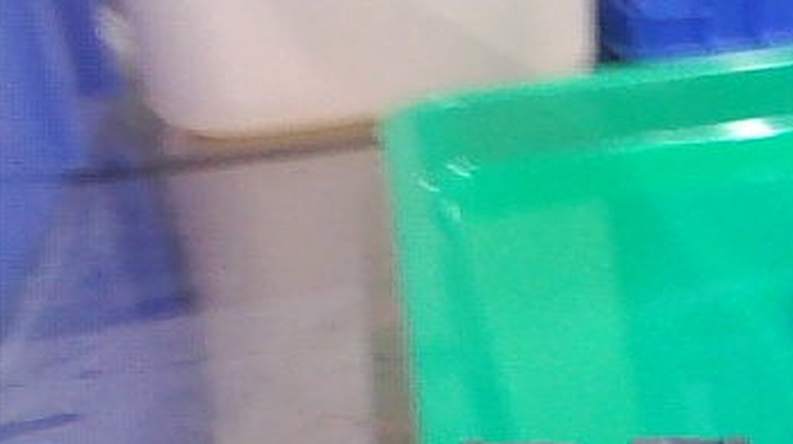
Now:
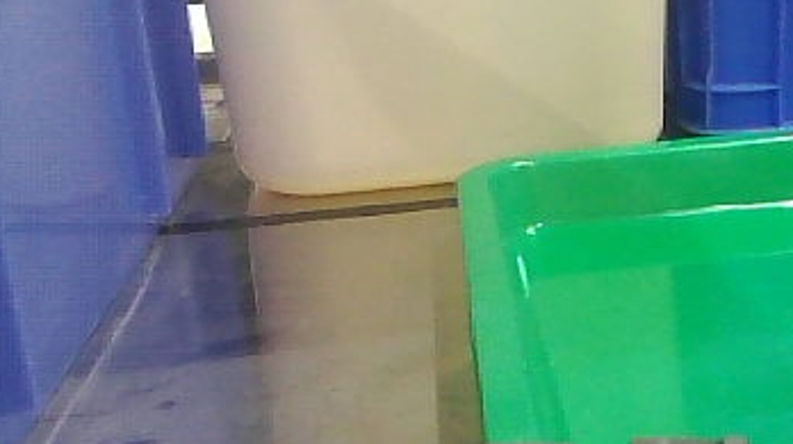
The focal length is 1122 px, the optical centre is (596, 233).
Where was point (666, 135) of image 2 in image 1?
[594, 60]
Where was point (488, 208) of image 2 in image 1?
[416, 150]
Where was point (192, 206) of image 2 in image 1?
[105, 152]
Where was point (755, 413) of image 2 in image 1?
[694, 362]
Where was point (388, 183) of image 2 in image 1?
[309, 120]
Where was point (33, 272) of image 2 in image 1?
out of view
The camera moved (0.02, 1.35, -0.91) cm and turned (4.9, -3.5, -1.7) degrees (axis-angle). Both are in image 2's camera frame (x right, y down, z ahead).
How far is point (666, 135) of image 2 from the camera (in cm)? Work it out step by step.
In image 1: (594, 60)
Lens distortion: small
Corrected for the turn = (594, 60) rotated by (-4.9, 3.5, 1.7) degrees = (666, 158)
Parallax in y = 158 - 135 = 23 px
Pixels from centre = 158 - 233 = -75 px
Depth = (focal length × move down - pixels from centre × move ahead) / parallax = (1122 × 1.35 - (-75) × (-0.91)) / 23 = (1514.7 - 68.25) / 23 = 1446.45 / 23 = 62.9 cm
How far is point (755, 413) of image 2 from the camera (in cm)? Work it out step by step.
In image 1: (694, 362)
Lens distortion: small
Corrected for the turn = (694, 362) rotated by (-4.9, 3.5, 1.7) degrees = (760, 466)
Parallax in y = 466 - 413 = 53 px
Pixels from centre = 466 - 233 = 233 px
Depth = (focal length × move down - pixels from centre × move ahead) / parallax = (1122 × 1.35 - 233 × (-0.91)) / 53 = (1514.7 - (-212.03)) / 53 = 1726.73 / 53 = 32.6 cm
